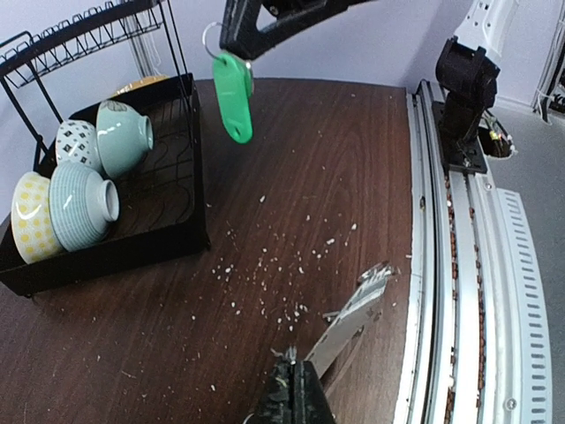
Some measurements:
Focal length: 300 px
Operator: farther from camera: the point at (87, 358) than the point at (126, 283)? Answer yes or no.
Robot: No
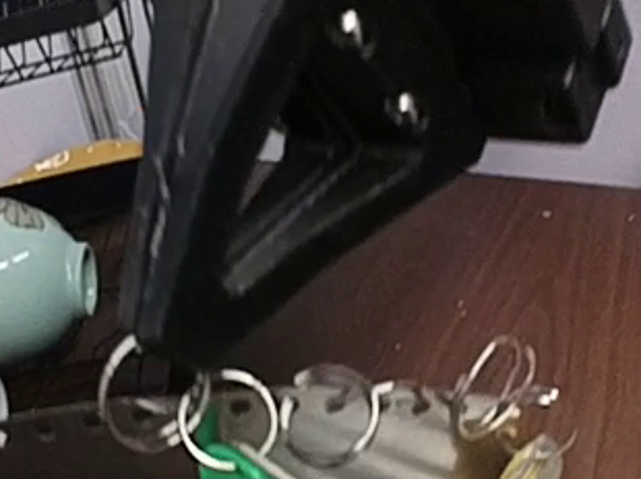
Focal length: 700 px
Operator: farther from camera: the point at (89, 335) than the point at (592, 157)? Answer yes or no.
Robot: No
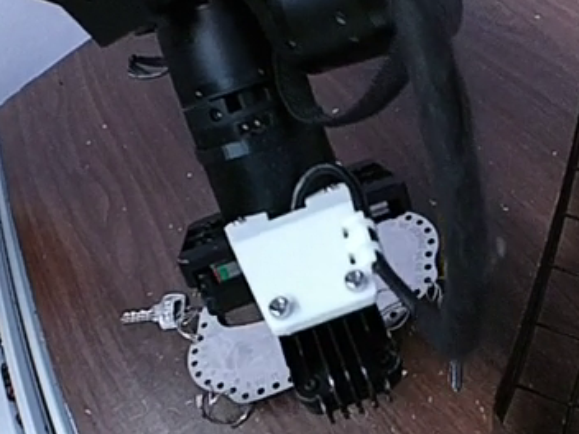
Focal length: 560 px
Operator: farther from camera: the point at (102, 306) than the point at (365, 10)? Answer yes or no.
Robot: Yes
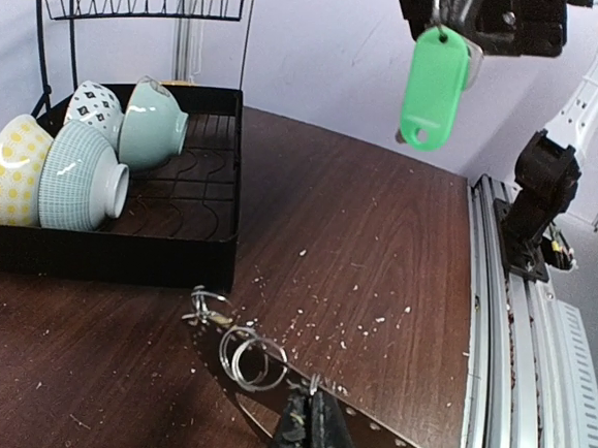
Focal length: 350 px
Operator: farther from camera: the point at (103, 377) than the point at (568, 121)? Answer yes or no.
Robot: No
